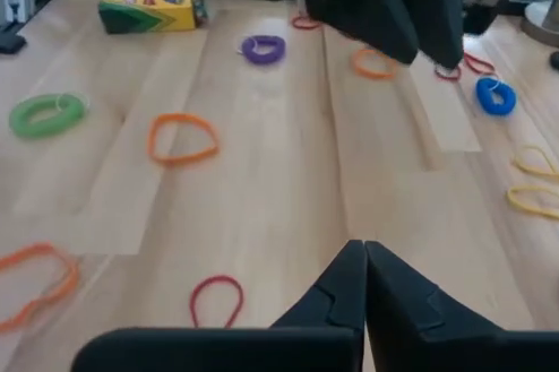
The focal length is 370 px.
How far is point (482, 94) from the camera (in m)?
0.382
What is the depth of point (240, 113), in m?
0.335
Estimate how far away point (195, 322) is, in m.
0.208
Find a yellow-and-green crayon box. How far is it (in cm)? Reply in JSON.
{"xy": [139, 9], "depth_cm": 40.1}
